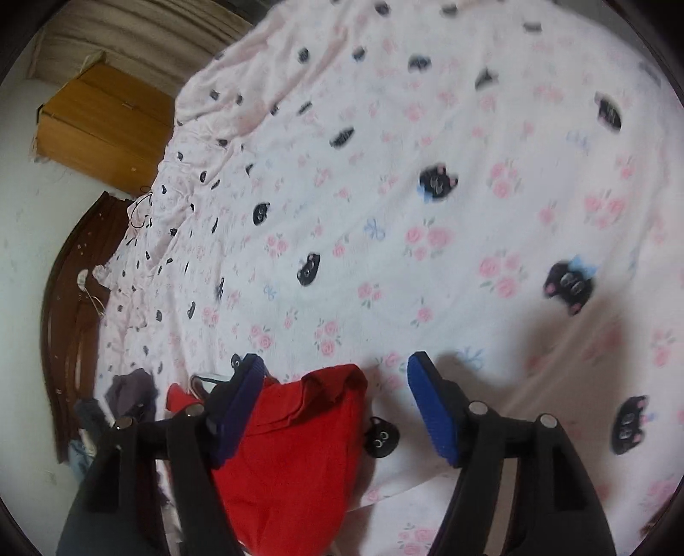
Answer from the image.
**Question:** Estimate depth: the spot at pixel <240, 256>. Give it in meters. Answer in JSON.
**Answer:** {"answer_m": 0.317}

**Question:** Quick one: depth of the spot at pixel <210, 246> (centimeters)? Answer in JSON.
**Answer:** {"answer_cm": 41.6}

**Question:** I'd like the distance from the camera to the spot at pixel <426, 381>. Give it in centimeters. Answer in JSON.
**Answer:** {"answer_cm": 9.0}

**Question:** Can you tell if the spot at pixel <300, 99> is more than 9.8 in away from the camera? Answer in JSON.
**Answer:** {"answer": true}

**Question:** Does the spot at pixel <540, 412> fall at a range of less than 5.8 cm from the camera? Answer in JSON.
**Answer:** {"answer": false}

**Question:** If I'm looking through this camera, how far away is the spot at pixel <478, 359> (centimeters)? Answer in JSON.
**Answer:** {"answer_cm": 12.5}

